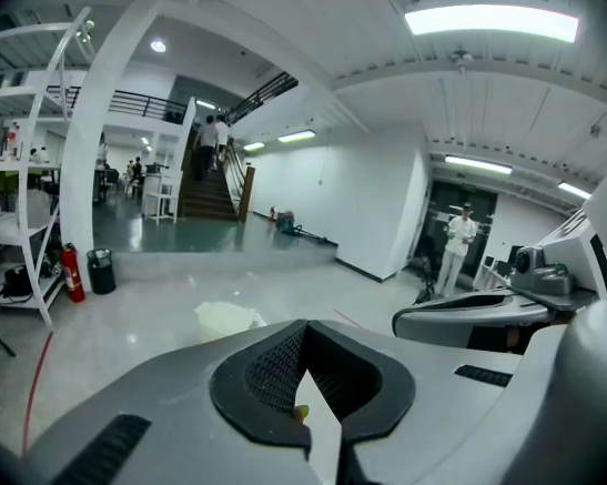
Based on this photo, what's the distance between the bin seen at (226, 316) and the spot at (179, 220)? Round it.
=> About 2.7m.
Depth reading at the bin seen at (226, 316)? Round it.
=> About 0.7m.
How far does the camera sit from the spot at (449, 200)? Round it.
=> About 3.7m.
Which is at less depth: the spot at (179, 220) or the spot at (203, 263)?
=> The spot at (203, 263).
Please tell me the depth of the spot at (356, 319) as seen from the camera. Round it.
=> About 1.6m.
